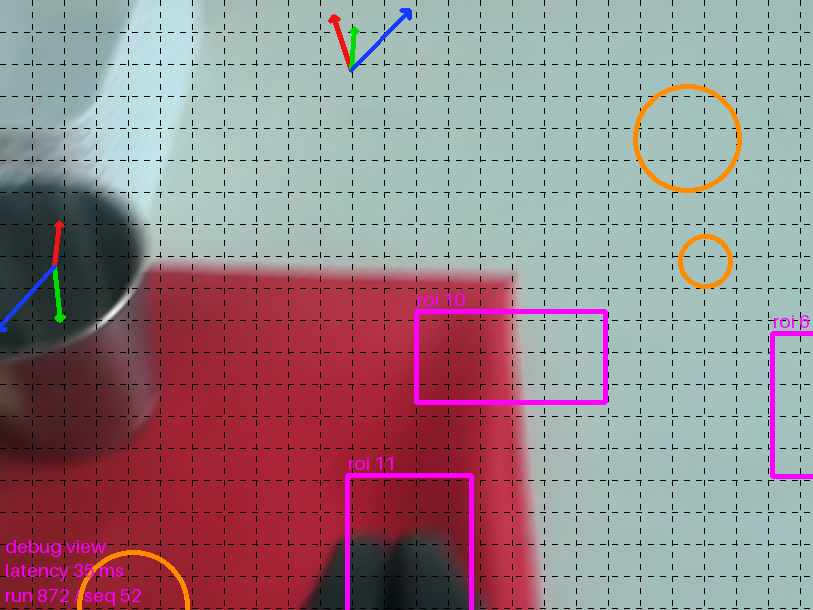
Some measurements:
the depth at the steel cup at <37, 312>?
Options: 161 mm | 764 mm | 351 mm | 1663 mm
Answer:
351 mm
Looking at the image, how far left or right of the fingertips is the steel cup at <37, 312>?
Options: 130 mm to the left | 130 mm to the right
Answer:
130 mm to the left
